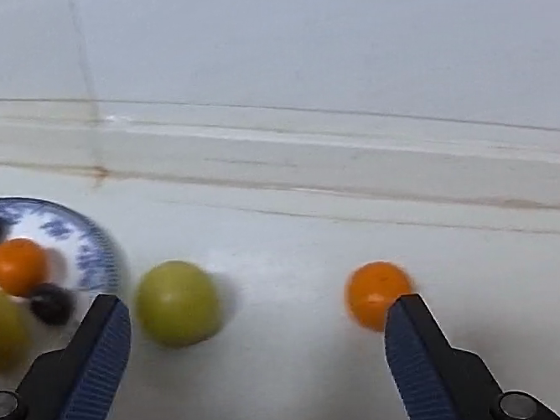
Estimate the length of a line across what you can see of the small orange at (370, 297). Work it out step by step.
Real size ≈ 4.0 cm
Opposite edges: (353, 320), (396, 264)
Size in pixels = √((396 − 353)² + (320 − 264)²) = 71 px
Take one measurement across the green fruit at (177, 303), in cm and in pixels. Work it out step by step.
Real size ≈ 4.9 cm
Opposite edges: (162, 263), (194, 344)
Size in pixels = √((194 − 162)² + (344 − 263)²) = 87 px
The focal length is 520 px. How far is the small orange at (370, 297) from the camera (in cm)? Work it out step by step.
Depth = focal length × real size ÷ size in pixels = 520 × 4.0 ÷ 71 = 29.3 cm
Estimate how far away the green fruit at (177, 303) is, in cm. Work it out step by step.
Depth = focal length × real size ÷ size in pixels = 520 × 4.9 ÷ 87 = 29.3 cm
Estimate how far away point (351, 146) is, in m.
0.37
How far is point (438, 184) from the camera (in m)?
0.37
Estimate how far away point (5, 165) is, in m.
0.45
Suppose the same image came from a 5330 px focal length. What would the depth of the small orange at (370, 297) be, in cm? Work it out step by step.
Depth = focal length × real size ÷ size in pixels = 5330 × 4.0 ÷ 71 = 300.3 cm
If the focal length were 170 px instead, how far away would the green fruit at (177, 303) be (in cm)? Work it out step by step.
Depth = focal length × real size ÷ size in pixels = 170 × 4.9 ÷ 87 = 9.6 cm
